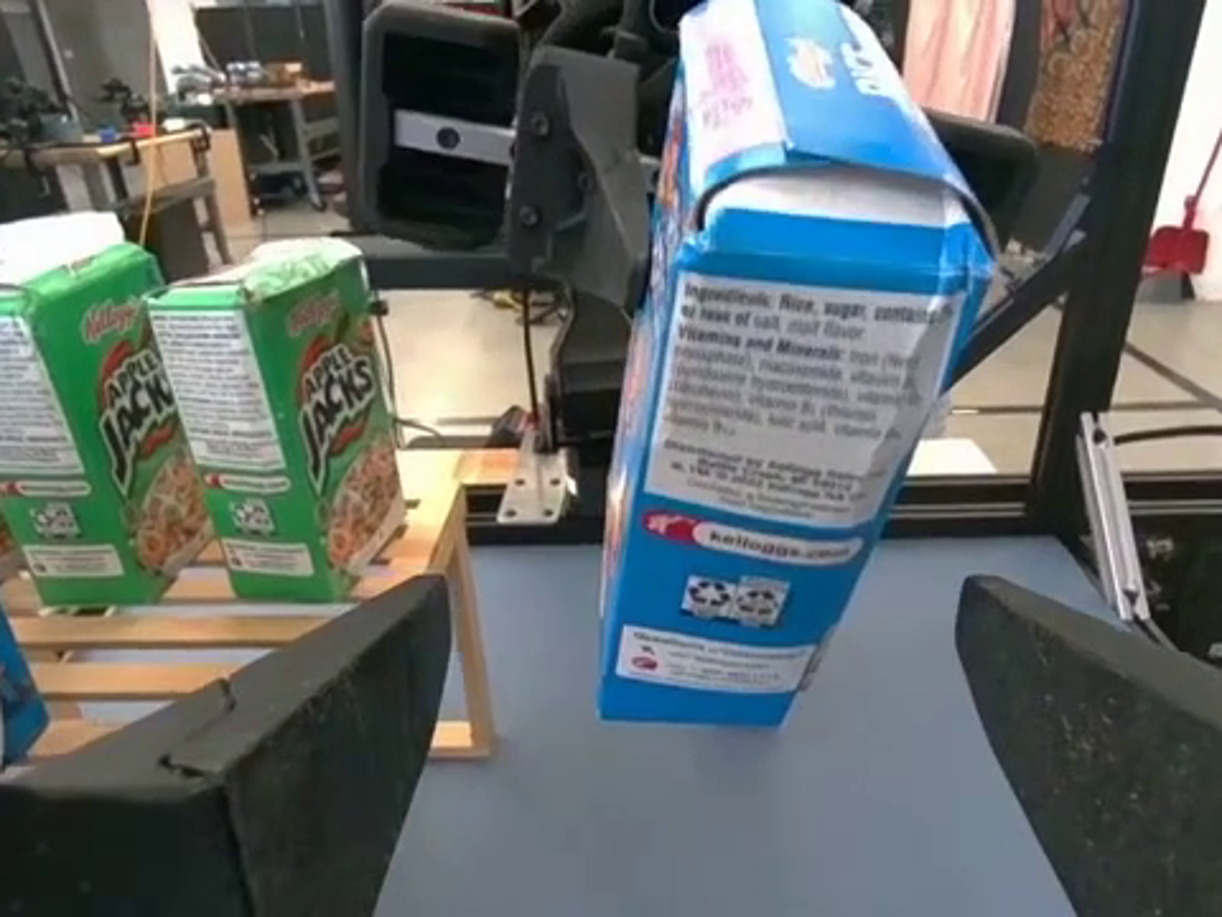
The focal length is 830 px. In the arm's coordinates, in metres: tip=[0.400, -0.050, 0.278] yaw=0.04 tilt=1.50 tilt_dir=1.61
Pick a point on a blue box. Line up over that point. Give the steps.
Blue box: pixel (821, 271)
Where the gripper would land: (709, 610)
Error right in the image ≈ 0.010 m
Error up in the image ≈ -0.005 m (measured in the arm's xy plane; from this camera angle, the point appears above the landing spot)
Image right, in the arm's axes = (cos(yaw), sin(yaw)) = (cos(0.04), sin(0.04)) = (0.999, 0.040)
Image up, in the arm's axes = (-sin(yaw), cos(yaw)) = (-0.040, 0.999)
Move = error right · image right + error up · image up = 0.010 · (0.999, 0.040) + (-0.005) · (-0.040, 0.999) = (0.010, -0.005) m
Target = tip + move = (0.400, -0.050) + (0.010, -0.005) = (0.410, -0.055) m
Distance to move = √(0.010² + (-0.005)²) = 0.011 m
Already lined up (within 0.02 m)? 0.011 < 0.02, so yes
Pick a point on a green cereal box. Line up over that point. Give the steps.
Green cereal box: pixel (42, 329)
Where the gripper would land: (709, 610)
Error right in the image ≈ -0.202 m
Error up in the image ≈ 0.166 m
Image right, in the arm's axes = (cos(yaw), sin(yaw)) = (cos(0.04), sin(0.04)) = (0.999, 0.040)
Image up, in the arm's axes = (-sin(yaw), cos(yaw)) = (-0.040, 0.999)
Move = error right · image right + error up · image up = -0.202 · (0.999, 0.040) + 0.166 · (-0.040, 0.999) = (-0.208, 0.158) m
Target = tip + move = (0.400, -0.050) + (-0.208, 0.158) = (0.192, 0.108) m
Distance to move = √((-0.208)² + 0.158²) = 0.261 m
Already lined up (within 0.02 m)? 0.261 ≥ 0.02, so no
